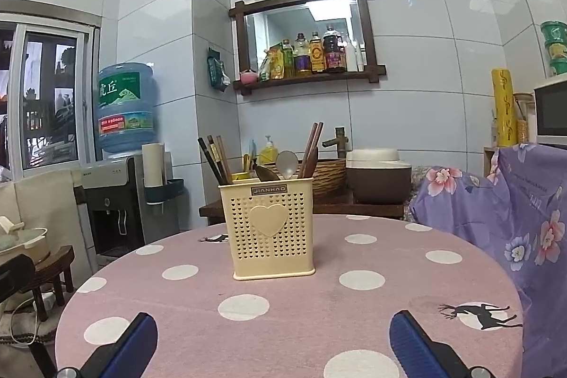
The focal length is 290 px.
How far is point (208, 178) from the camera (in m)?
1.234
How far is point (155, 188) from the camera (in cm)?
102.8
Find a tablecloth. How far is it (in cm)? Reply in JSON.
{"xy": [286, 351], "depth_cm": 28.2}
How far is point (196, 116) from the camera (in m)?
1.122
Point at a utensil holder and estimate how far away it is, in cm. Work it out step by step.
Position in the image: (273, 231)
Opposite edges: (265, 182), (268, 278)
Apparent size = sqrt((268 - 265)^2 + (278 - 182)^2) = 96 px
Physical size ≈ 15.3 cm
Depth = focal length * physical size / apparent size = 290 * 15.3 / 96 = 46.2 cm
